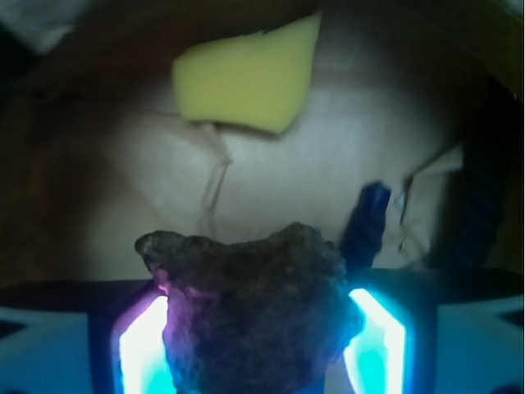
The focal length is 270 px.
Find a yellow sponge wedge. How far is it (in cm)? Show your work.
Position in the image: (244, 80)
Endpoints: (179, 105), (311, 68)
Apparent size = sqrt((311 - 179)^2 + (105 - 68)^2) = 137 px
Physical size: about 6.3 cm
Distance = focal length * physical size / apparent size = 270 * 6.3 / 137 = 12.4 cm
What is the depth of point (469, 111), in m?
0.122
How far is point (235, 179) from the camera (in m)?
0.141
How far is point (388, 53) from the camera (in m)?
0.117
